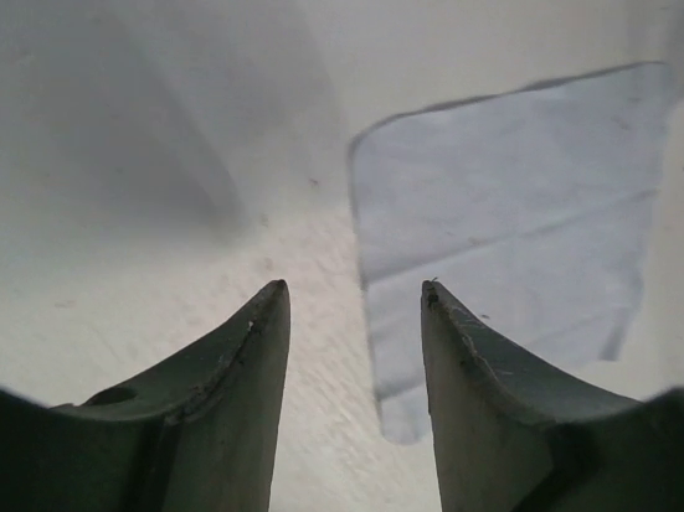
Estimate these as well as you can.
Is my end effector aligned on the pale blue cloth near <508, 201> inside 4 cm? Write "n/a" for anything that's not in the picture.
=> No.
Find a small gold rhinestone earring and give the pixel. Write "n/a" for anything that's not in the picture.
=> n/a
